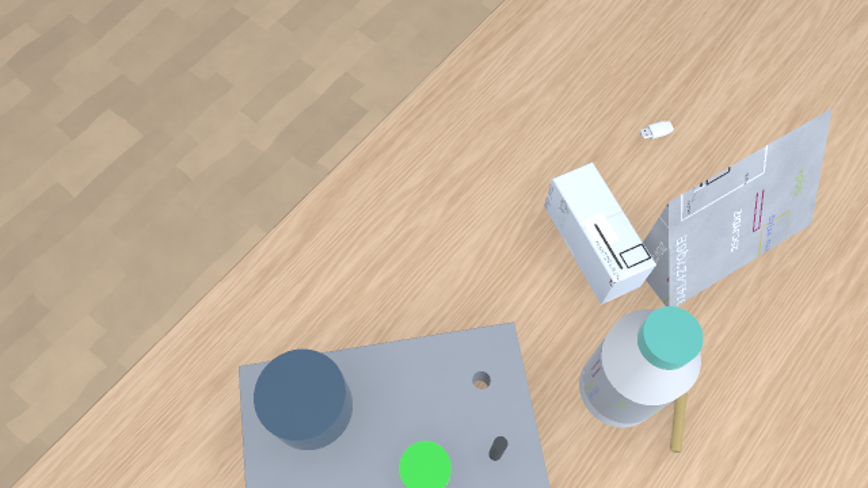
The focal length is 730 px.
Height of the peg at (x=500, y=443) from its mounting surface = 4 cm
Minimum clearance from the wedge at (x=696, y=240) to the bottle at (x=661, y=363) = 4 cm
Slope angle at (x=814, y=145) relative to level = 65°
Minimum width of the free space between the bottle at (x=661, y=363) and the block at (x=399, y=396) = 4 cm
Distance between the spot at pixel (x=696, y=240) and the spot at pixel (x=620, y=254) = 5 cm
